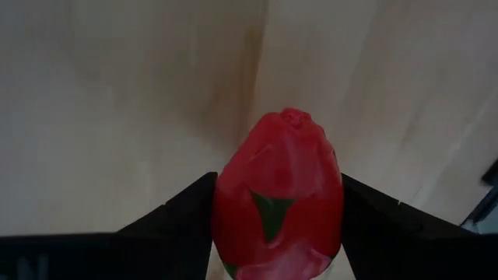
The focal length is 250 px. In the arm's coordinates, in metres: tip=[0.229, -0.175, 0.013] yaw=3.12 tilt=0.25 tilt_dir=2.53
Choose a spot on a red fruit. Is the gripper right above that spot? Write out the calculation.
Red fruit: pixel (277, 203)
Spot straight below the gripper: (274, 186)
Error right in the image ≈ -0.008 m
Error up in the image ≈ 0.019 m, ignoring height (the point only appears below the landing spot because of the viewpoint)
Image right, in the arm's axes = (cos(yaw), sin(yaw)) = (cos(3.12), sin(3.12)) = (-1.000, 0.022)
Image up, in the arm's axes = (-sin(yaw), cos(yaw)) = (-0.022, -1.000)
Move = error right × image right + error up × image up = -0.008 × (-1.000, 0.022) + 0.019 × (-0.022, -1.000) = (0.008, -0.019) m
Goal = tip + move = (0.229, -0.175) + (0.008, -0.019) = (0.237, -0.194) m
Length of the move = √(0.008² + (-0.019)²) = 0.021 m
Lined up (within 0.02 m)? 0.021 ≥ 0.02, so no
